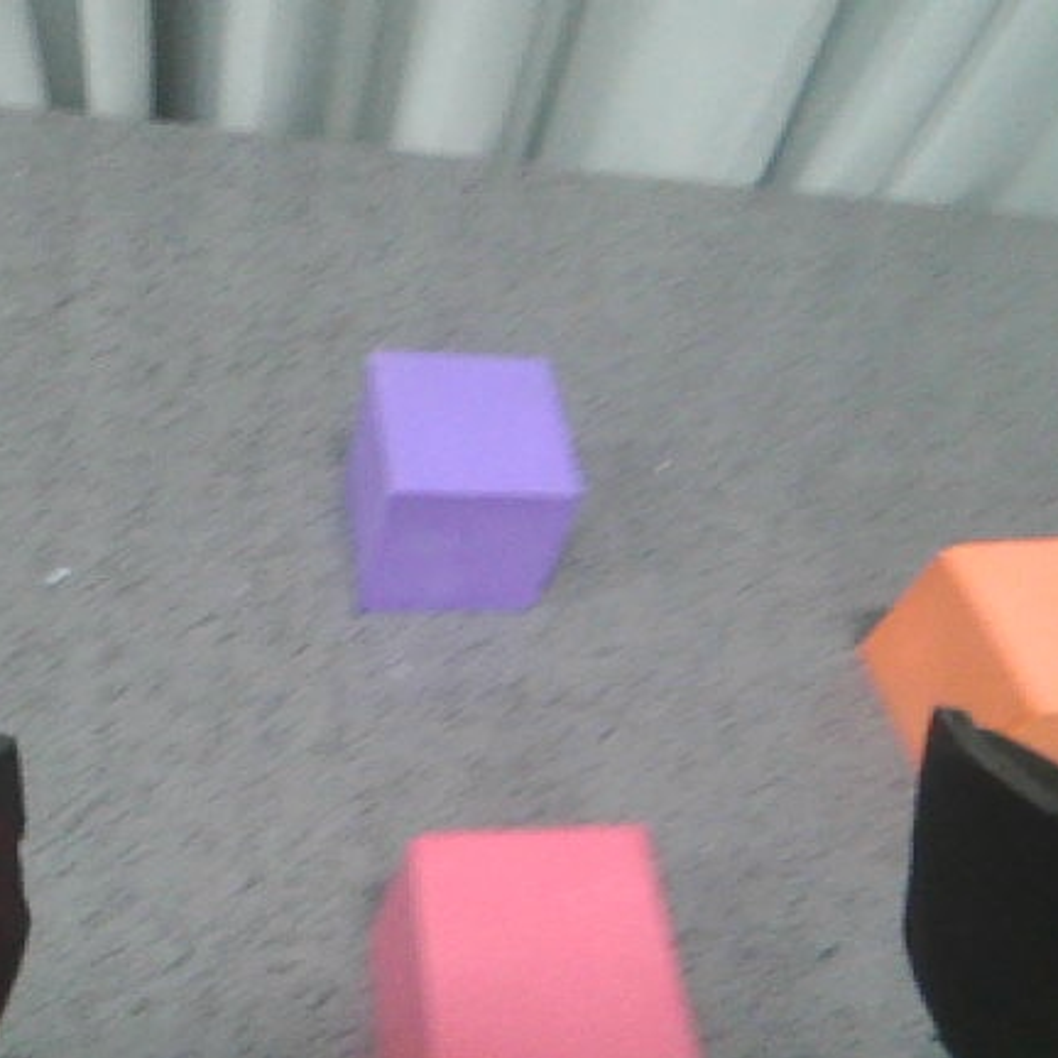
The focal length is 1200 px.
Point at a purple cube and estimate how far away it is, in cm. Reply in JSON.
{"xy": [466, 483], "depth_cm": 35.8}
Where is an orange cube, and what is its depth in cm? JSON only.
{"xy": [1027, 635], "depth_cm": 36.6}
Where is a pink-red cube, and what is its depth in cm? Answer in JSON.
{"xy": [537, 1029], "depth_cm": 26.0}
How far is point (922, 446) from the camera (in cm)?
51.1
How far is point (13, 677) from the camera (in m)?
0.353
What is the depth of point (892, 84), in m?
0.586
